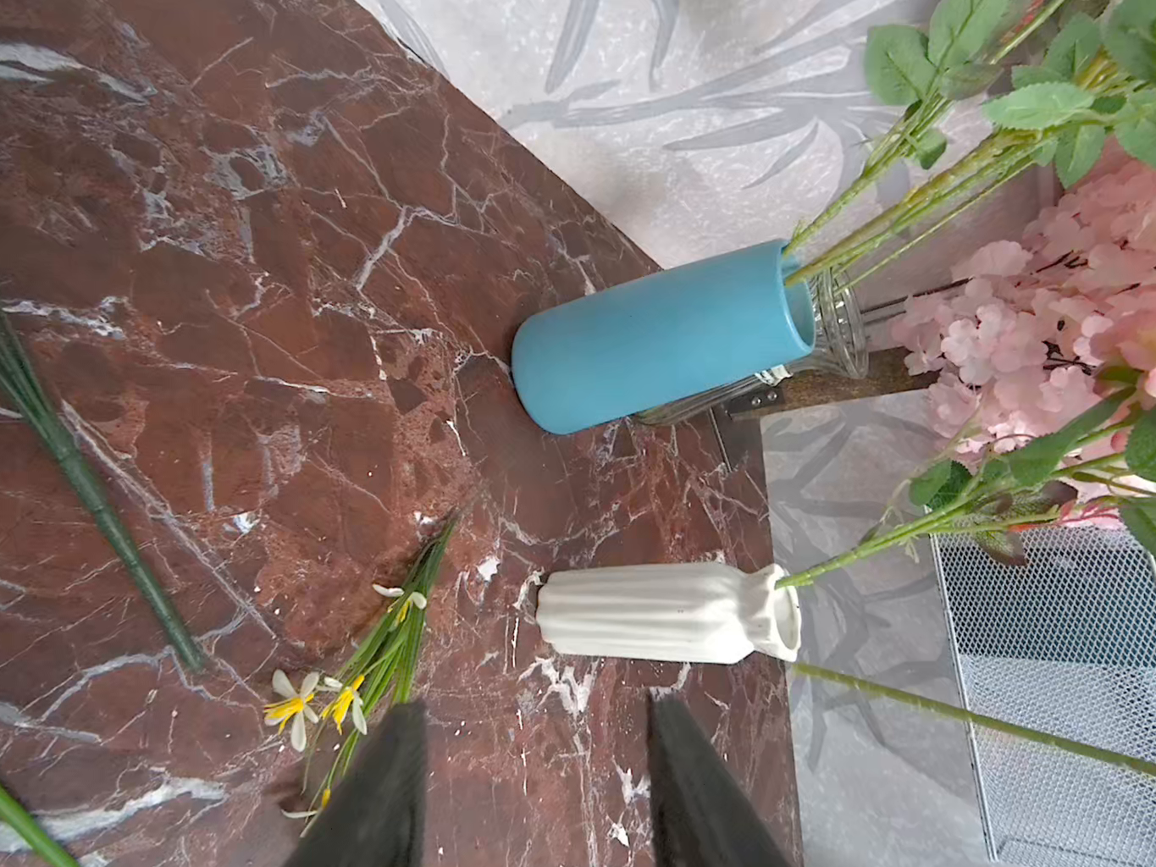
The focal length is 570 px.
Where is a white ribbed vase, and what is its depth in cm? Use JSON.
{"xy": [697, 612], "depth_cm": 35.5}
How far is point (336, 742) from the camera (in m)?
0.308
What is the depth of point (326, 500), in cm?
33.0
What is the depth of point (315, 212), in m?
0.361
